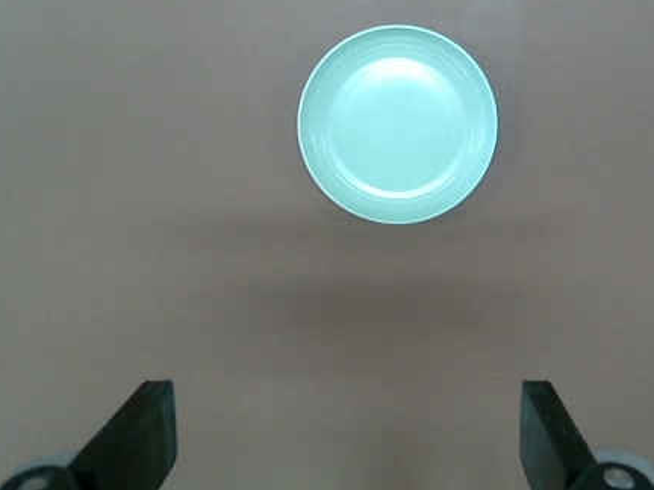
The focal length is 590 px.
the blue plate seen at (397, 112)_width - 8 inches
